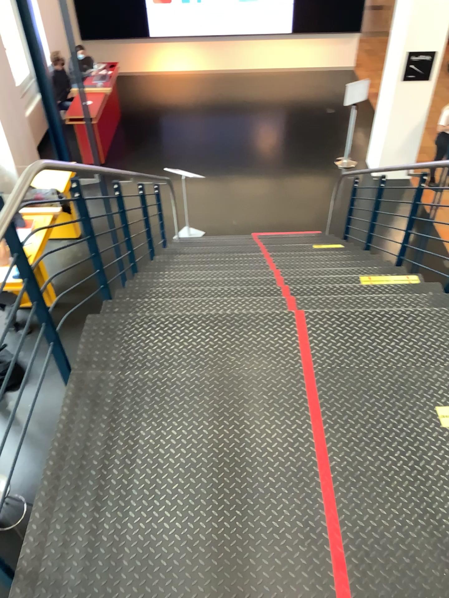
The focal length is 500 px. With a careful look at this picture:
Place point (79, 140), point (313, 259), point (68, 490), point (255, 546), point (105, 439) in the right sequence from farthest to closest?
point (313, 259) > point (79, 140) > point (105, 439) > point (68, 490) > point (255, 546)

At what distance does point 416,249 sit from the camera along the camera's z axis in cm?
403

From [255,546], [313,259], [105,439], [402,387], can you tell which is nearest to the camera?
[255,546]

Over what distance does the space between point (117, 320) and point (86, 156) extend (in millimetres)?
1221

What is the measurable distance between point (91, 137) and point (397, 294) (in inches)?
87.9

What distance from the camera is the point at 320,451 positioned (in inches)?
80.3

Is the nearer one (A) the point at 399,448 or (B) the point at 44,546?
(B) the point at 44,546

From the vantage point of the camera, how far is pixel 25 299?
6.65ft

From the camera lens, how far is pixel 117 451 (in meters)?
2.08

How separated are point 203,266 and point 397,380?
7.39 feet

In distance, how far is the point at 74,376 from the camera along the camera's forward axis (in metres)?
2.38

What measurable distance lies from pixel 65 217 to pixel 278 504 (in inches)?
66.0

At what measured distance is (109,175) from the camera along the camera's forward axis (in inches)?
119

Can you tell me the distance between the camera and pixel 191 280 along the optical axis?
3734 mm

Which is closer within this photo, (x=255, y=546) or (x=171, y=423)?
(x=255, y=546)

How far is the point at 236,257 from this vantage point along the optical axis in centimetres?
461

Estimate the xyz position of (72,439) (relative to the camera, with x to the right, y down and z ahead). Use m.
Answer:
(-0.65, 0.63, 2.13)

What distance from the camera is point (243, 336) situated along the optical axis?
2576mm

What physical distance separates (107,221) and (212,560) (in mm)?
2095

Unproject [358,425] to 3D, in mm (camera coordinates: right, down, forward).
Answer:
(578, 571, 2143)

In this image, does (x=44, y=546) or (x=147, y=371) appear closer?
(x=44, y=546)

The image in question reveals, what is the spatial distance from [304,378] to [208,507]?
2.09 feet

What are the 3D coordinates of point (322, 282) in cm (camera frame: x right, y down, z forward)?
(70, -7, 351)
